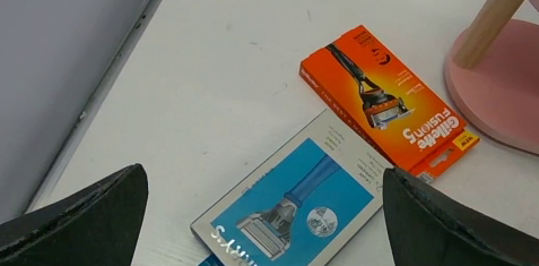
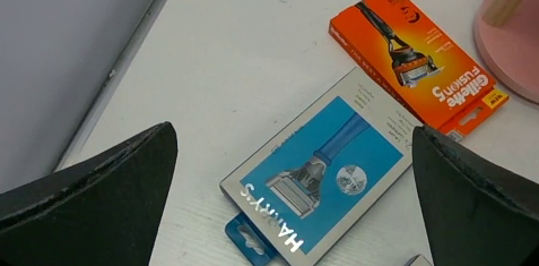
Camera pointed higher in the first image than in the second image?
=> yes
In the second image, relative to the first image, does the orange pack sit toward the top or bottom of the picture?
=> top
